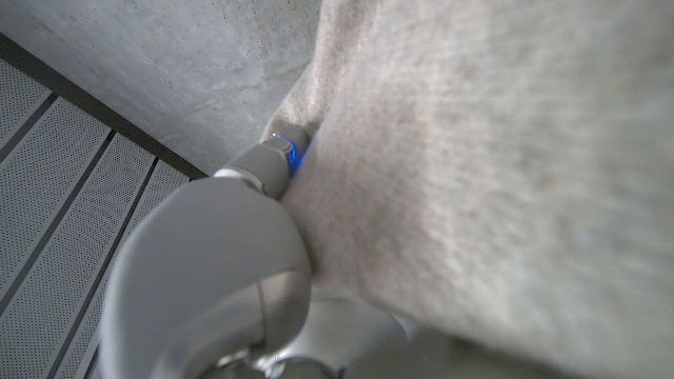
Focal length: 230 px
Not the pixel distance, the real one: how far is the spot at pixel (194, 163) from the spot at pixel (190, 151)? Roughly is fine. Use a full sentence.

The spot at pixel (194, 163) and the spot at pixel (190, 151) are 0.13 metres apart.

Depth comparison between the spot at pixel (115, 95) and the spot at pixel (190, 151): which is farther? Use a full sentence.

Of the spot at pixel (115, 95) and the spot at pixel (190, 151), the one sitting further away is the spot at pixel (190, 151).

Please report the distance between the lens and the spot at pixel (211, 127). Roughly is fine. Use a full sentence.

The depth of the spot at pixel (211, 127) is 1.16 metres.

